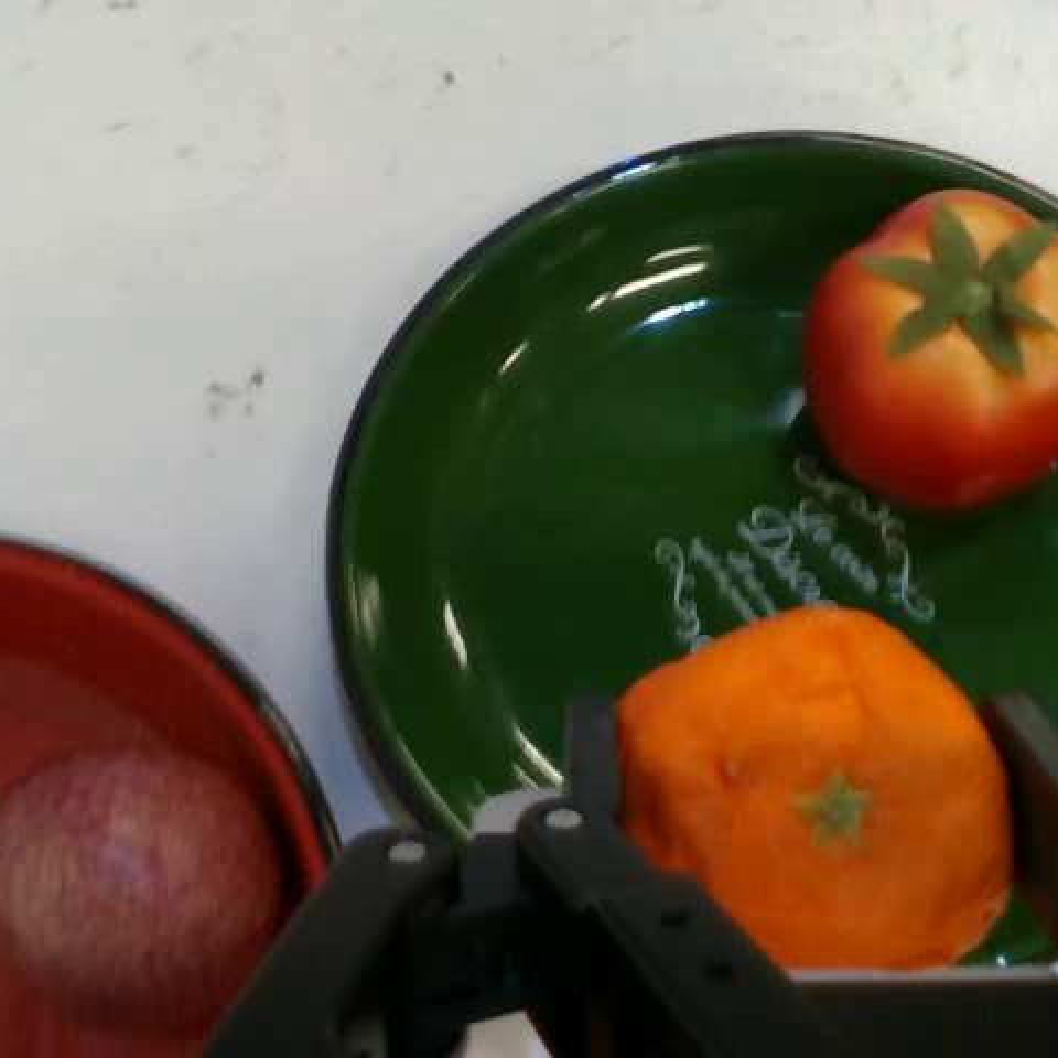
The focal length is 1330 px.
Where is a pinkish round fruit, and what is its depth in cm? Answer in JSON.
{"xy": [131, 869], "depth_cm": 27.5}
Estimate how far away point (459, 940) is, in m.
0.128
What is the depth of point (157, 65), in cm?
42.5
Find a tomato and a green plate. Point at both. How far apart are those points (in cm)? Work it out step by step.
Tomato: at (964, 329), depth ≈ 29.7 cm
Green plate: at (587, 479), depth ≈ 35.8 cm
Offset across the image ≈ 8.8 cm
Depth offset = 35.8 − 29.7 = 6.1 cm
Distance = √(offset across the image² + depth offset²) = √(8.8² + 6.1²) = 10.7 cm
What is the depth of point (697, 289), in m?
0.373
